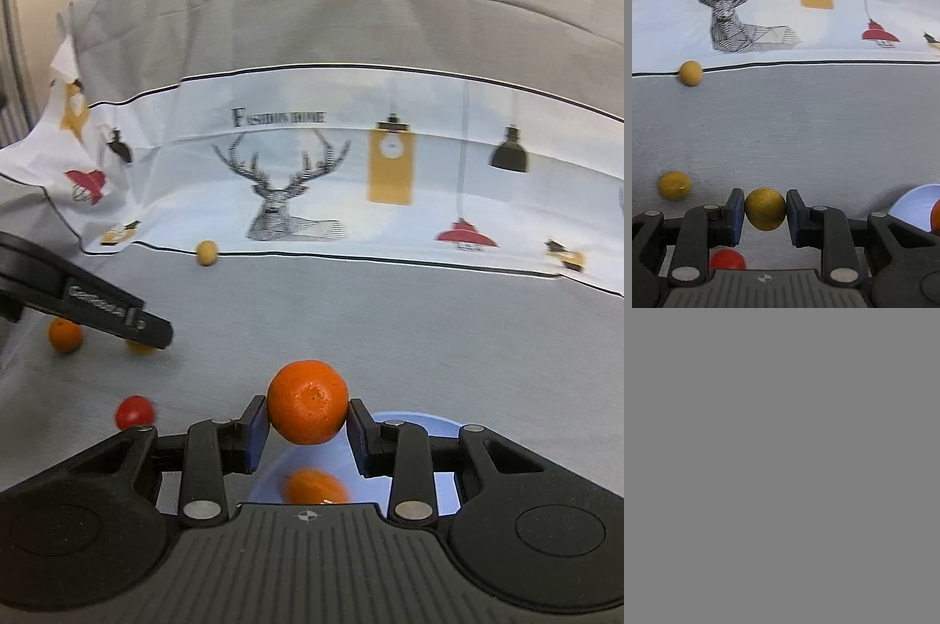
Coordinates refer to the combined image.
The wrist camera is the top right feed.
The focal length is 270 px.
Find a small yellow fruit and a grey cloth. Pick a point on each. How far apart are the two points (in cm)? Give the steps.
Small yellow fruit: at (765, 208), depth ≈ 13.5 cm
Grey cloth: at (810, 124), depth ≈ 29.9 cm
Gap across the image ≈ 6.8 cm
Depth gap = 29.9 − 13.5 = 16.4 cm
Total distance = √(gap across the image² + depth gap²) = √(6.8² + 16.4²) = 17.8 cm
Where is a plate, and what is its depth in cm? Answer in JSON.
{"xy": [913, 203], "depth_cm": 25.1}
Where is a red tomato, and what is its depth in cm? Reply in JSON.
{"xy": [728, 259], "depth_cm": 19.4}
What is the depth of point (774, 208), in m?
0.14
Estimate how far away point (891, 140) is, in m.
0.31
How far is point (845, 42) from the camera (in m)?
0.38
